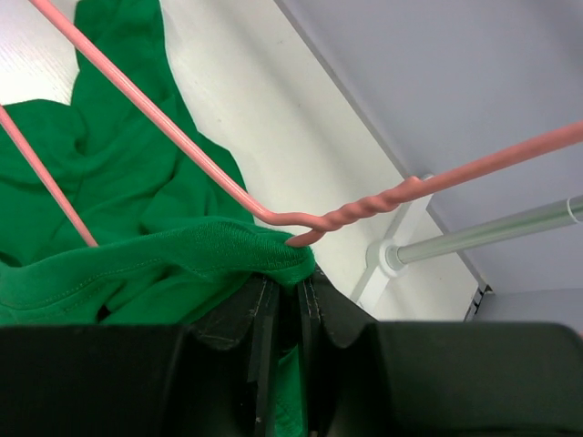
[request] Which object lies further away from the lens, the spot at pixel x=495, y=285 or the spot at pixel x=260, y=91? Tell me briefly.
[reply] The spot at pixel x=495, y=285, by depth.
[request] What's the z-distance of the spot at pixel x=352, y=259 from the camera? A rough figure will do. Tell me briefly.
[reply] About 499 millimetres from the camera.
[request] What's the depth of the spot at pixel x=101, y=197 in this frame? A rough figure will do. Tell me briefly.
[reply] Approximately 329 millimetres.
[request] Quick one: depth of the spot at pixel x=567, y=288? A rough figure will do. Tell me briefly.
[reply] 573 millimetres, roughly.
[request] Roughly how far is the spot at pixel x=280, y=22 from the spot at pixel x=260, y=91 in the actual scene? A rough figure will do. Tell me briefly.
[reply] Straight line: 137 millimetres.
